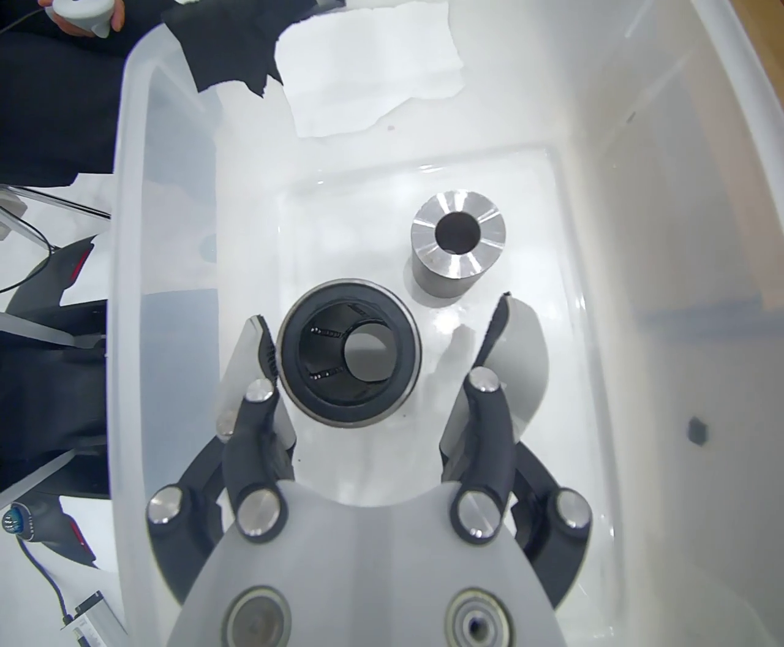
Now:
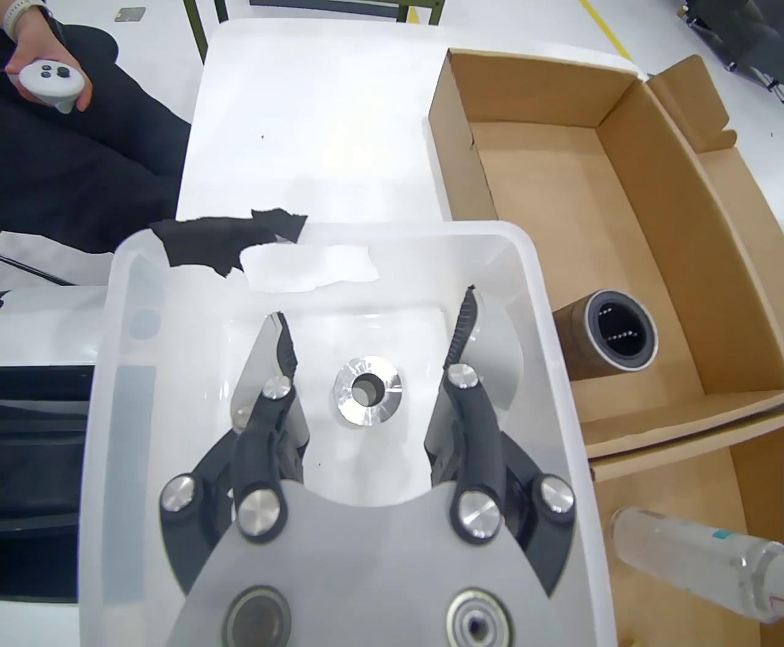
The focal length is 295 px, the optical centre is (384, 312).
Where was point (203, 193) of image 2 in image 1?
hidden
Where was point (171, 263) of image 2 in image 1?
[198, 85]
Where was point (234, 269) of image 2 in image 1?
[270, 81]
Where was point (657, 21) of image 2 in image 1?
out of view
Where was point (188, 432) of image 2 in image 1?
[258, 313]
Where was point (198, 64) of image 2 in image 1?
out of view
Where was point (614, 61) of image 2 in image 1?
out of view
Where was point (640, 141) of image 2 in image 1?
out of view
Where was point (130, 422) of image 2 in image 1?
[173, 264]
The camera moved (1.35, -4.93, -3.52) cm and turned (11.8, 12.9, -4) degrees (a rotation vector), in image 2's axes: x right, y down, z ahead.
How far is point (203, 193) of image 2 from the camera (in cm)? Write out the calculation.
Match in image 1: hidden, so can't triangulate
Estimated depth ~ 24.9 cm
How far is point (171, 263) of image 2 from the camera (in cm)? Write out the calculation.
Match in image 1: (198, 85)
Lens distortion: too large to triangulate
Estimated depth ~ 14.3 cm
